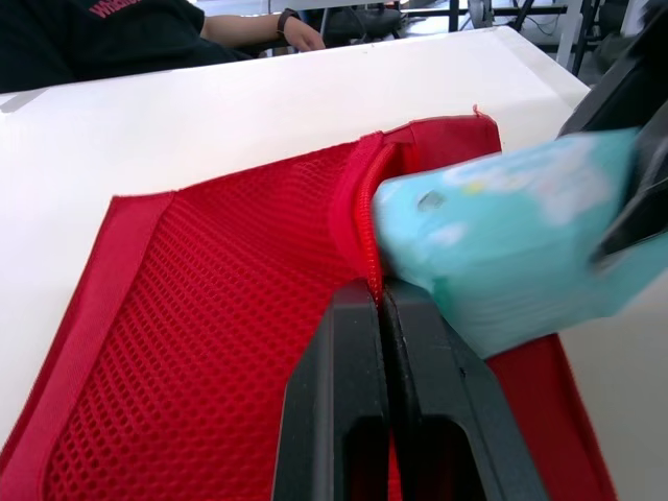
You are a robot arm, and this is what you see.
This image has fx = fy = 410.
> Work out how far the spot at pixel <231, 189> is from the camera's viewpoint.
A) 0.16 m B) 0.10 m C) 0.06 m
A
> Work out how far the spot at pixel <308, 253> is from the camera's viewpoint.
A) 0.21 m B) 0.04 m C) 0.12 m D) 0.07 m
C
> Work out how far the spot at pixel <522, 57> is from the camera's viewpoint.
A) 0.53 m B) 0.38 m C) 0.75 m
B
> Work out how far the spot at pixel <199, 200> is from the camera's viewpoint.
A) 0.25 m B) 0.17 m
B
